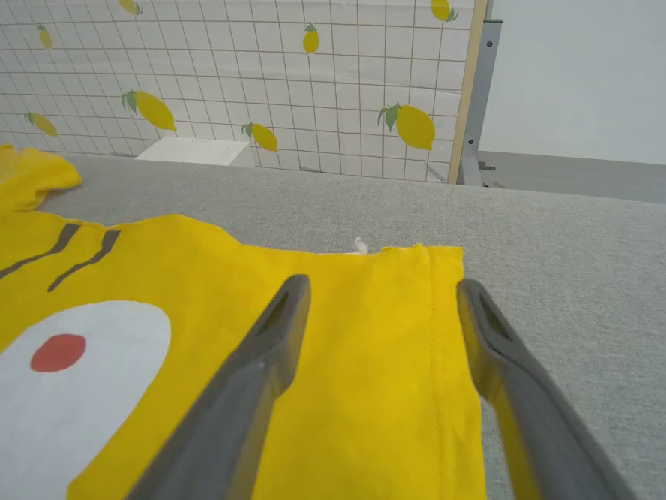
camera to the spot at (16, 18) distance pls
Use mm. 807 mm
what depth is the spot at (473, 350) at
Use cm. 8.2 cm
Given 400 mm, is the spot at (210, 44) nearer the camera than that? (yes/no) No
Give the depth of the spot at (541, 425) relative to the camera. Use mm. 58 mm
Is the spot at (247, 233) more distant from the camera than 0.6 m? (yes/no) No
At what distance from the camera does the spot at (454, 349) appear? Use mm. 157 mm
